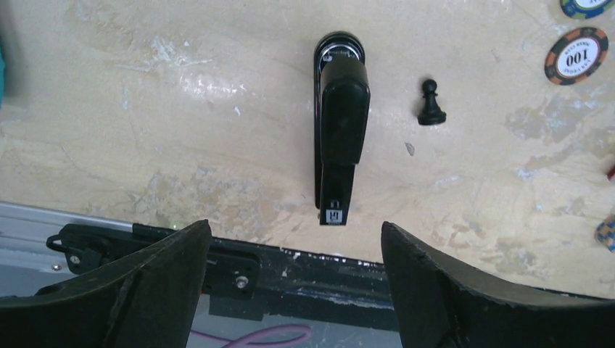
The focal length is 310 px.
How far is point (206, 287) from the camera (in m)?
0.351
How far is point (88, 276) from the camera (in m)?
0.083
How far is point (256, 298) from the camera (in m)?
0.368
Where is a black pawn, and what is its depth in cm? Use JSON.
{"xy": [432, 116], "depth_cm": 23.1}
